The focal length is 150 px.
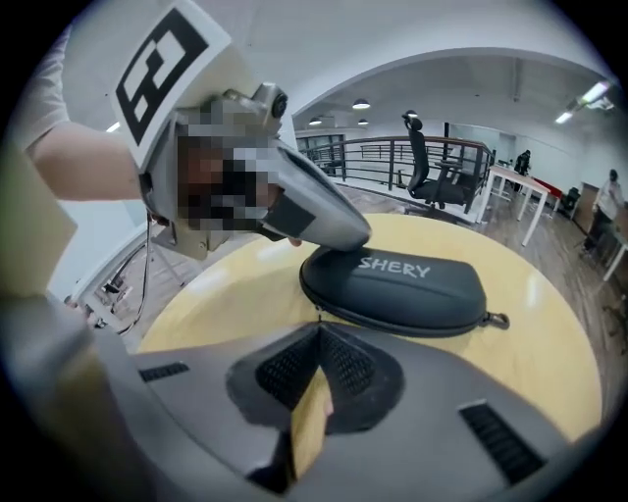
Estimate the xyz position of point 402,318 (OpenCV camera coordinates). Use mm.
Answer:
(66, 56, 102)

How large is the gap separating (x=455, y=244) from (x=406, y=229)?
0.275 feet

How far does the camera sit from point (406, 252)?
0.191m

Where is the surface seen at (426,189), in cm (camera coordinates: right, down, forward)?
(105.5, -57.3, 121.5)

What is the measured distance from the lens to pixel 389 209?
1.945 metres

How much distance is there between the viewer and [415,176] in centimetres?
125.5

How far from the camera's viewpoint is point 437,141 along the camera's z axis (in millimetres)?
1345

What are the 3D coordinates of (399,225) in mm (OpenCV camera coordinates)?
(145, -41, 246)

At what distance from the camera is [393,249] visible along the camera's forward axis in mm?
201

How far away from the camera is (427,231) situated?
21.8 centimetres

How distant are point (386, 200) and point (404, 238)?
234.7 cm

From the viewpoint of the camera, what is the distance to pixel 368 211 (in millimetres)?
1976

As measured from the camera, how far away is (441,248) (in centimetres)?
18.2

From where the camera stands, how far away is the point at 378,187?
259.3 cm

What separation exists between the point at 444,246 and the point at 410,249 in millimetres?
57
